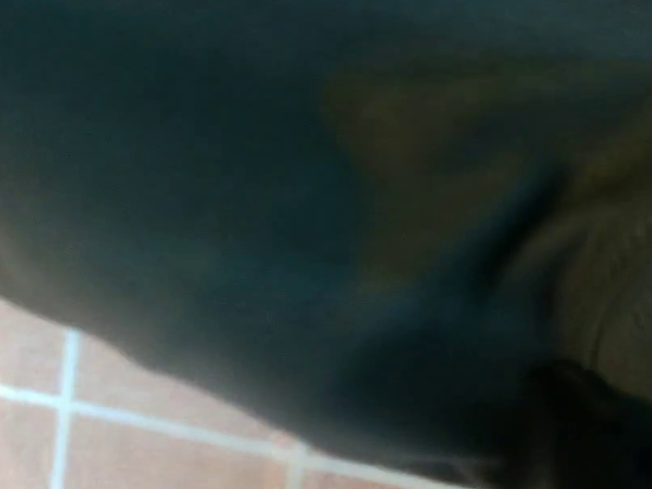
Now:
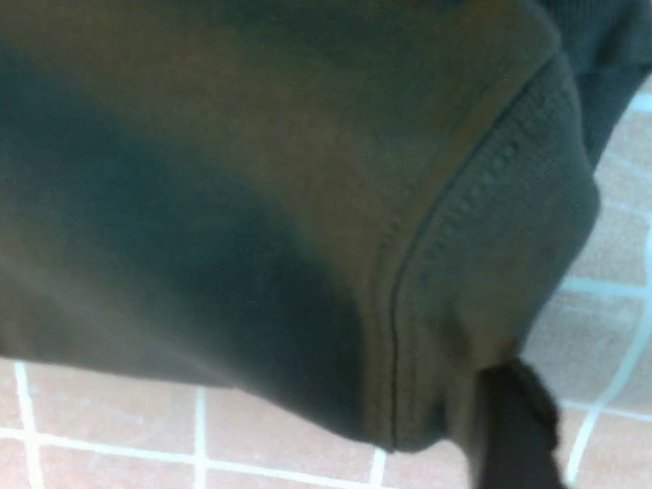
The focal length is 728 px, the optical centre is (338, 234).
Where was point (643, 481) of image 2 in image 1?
out of view
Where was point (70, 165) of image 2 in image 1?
out of view
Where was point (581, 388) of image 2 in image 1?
out of view
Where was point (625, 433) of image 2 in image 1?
out of view
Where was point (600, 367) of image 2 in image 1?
out of view
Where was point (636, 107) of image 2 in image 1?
out of view
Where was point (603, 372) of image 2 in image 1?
out of view
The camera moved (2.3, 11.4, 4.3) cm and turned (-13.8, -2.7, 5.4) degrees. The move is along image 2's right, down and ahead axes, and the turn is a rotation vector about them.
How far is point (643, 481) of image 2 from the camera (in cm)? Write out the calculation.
Same point in image 1: out of view, so can't triangulate
Estimated depth ≈ 17.9 cm
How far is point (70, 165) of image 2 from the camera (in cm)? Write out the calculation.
Same point in image 1: out of view, so can't triangulate
Estimated depth ≈ 14.4 cm
